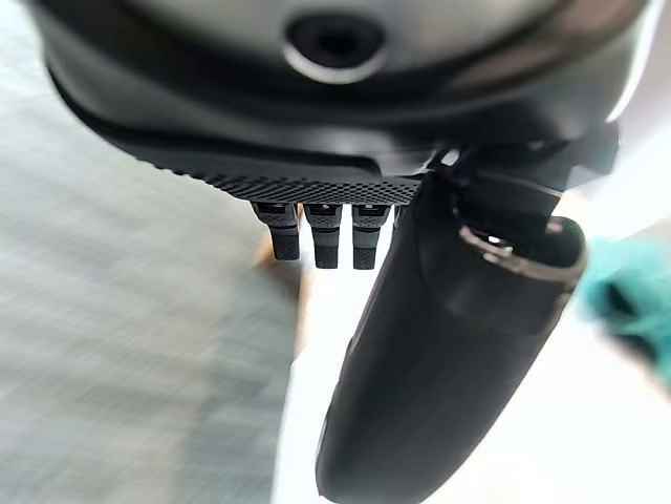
estimated 3D distance, the surface at <470, 467> to the surface at <565, 401> - 0.068 m
greater camera distance (the surface at <532, 483>, the surface at <435, 424>) - the surface at <532, 483>
the surface at <369, 412> depth (from camera) - 0.069 m
the surface at <470, 467> distance from viewpoint - 0.160 m
depth reading for the surface at <375, 214> - 0.160 m
the surface at <565, 401> depth (from camera) - 0.179 m
the surface at <606, 460> depth value - 0.160 m
